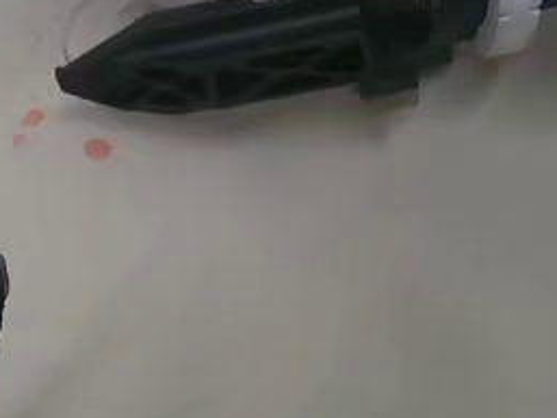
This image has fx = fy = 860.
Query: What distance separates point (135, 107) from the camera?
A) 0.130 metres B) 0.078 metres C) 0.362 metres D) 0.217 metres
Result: D)
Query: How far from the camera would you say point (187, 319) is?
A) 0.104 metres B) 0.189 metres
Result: B)
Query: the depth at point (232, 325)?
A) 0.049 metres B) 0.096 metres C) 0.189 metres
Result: C)
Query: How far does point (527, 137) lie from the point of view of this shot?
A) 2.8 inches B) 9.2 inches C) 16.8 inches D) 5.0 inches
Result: B)
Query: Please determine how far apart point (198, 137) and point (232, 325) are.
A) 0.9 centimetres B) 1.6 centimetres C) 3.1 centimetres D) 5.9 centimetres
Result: D)
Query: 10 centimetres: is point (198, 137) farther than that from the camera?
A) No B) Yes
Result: B)
